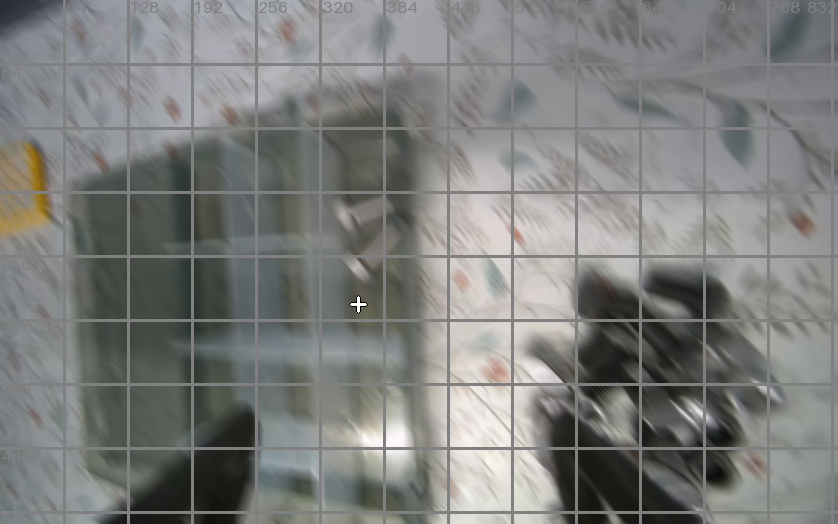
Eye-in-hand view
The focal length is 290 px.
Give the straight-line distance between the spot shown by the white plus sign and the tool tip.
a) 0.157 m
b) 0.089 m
a) 0.157 m
